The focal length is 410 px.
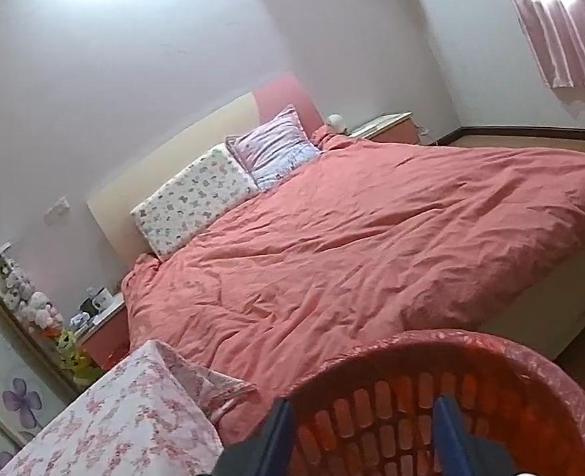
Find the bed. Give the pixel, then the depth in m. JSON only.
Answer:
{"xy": [401, 249], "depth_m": 0.915}

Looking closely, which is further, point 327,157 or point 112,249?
point 112,249

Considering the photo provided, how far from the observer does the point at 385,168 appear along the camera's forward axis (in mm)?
1572

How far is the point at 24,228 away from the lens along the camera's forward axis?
2.201 m

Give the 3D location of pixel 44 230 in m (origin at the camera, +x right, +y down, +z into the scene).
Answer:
(-1.575, -0.118, 2.249)

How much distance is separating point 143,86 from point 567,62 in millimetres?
2455

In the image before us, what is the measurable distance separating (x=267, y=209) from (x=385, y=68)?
60.93 inches

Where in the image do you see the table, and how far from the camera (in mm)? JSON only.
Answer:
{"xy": [122, 443], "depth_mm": 366}

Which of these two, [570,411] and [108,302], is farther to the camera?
[108,302]

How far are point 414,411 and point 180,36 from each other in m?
2.610

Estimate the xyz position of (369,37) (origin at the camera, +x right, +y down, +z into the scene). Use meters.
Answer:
(0.480, -1.464, 2.674)

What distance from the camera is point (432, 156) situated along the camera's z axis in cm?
143.7

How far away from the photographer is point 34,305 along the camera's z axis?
6.933 feet

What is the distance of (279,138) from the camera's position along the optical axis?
2410 mm

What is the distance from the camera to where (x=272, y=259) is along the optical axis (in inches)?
53.95

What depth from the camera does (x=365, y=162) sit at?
1.783 m

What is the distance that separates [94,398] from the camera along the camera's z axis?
50.6 centimetres

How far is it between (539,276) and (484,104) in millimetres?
2386

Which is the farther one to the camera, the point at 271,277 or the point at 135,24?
the point at 135,24
